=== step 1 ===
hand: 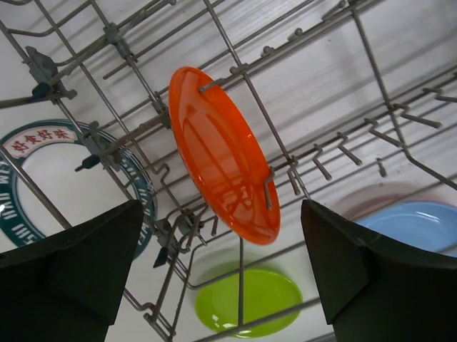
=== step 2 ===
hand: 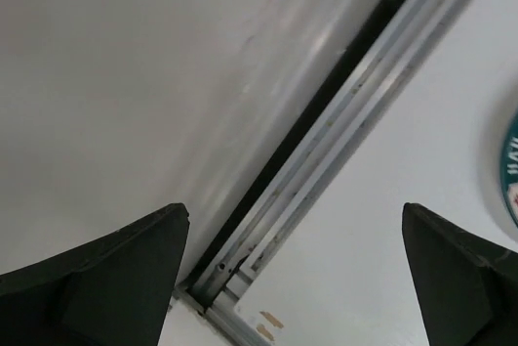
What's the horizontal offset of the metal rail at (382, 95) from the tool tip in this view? 3.5 in to the right
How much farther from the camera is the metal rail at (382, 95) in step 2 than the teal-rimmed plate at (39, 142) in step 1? 4.1 in
